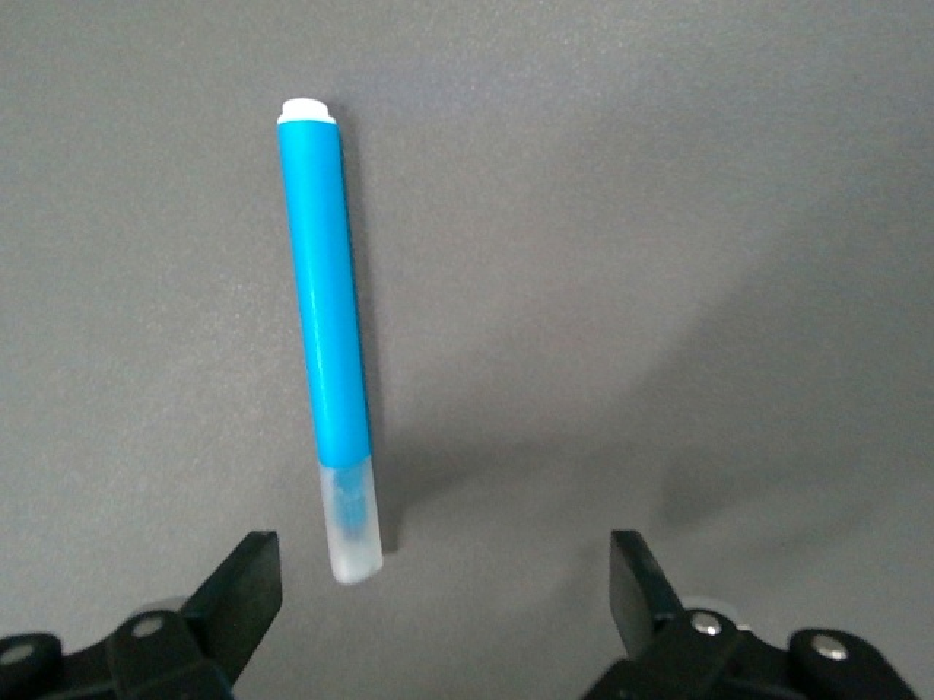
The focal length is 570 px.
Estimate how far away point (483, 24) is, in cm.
15.0
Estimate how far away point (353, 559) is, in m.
0.165
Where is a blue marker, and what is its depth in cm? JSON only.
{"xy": [310, 139], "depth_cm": 14.3}
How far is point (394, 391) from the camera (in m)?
0.167
